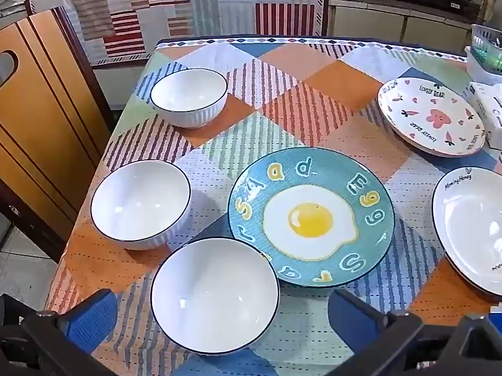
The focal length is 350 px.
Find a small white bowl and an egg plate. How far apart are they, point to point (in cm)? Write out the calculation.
Small white bowl: pixel (140, 204), depth ≈ 42.9 cm
Egg plate: pixel (311, 208), depth ≈ 41.7 cm
Offset across the image ≈ 21.2 cm
Depth offset = 42.9 − 41.7 = 1.2 cm
Total distance = √(offset across the image² + depth offset²) = √(21.2² + 1.2²) = 21.2 cm
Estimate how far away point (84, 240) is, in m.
0.430
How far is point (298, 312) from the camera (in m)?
0.348
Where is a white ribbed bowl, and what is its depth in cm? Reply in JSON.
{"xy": [190, 97], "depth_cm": 54.3}
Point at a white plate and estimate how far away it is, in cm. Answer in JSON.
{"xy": [423, 111], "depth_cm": 50.5}
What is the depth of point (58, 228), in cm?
65.5
